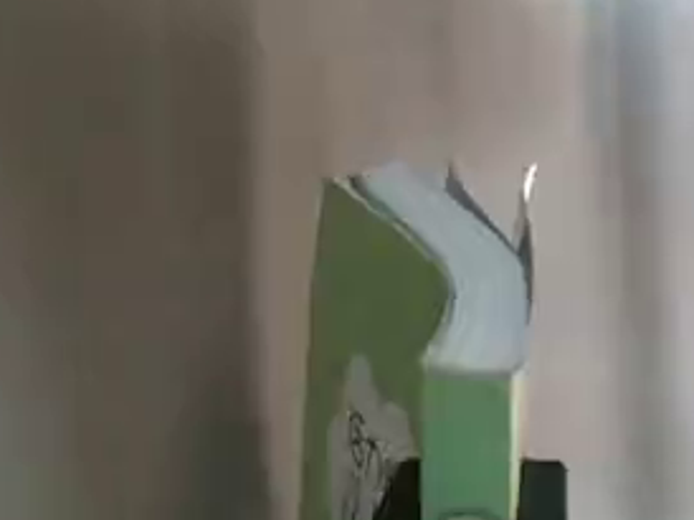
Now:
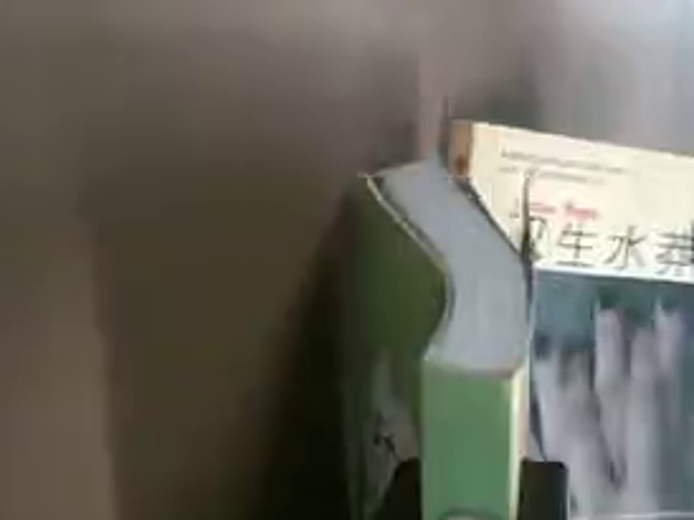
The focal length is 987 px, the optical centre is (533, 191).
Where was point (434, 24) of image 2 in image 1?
[361, 8]
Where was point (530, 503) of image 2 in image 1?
on the gripper
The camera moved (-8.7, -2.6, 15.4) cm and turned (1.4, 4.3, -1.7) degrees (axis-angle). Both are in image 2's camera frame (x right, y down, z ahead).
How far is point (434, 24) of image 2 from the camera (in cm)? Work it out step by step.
In image 1: (361, 8)
Lens distortion: small
Without the rotation = (361, 8) rotated by (-1.4, -4.3, 1.7) degrees = (290, 24)
Shift in x = 290 − 434 = -144 px
Pixels from centre = 290 − 533 = -243 px
Depth = (focal length × move right − pixels from centre × move ahead) ÷ shift = (987 × (-8.7) − (-243) × 15.4) ÷ (-144) = (-8586.9 − (-3742.2)) ÷ (-144) = -4844.7 ÷ (-144) = 33.6 cm
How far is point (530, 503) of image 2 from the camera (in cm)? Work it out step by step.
In image 1: it moves with the camera, so can't triangulate
Depth ≈ 13.3 cm
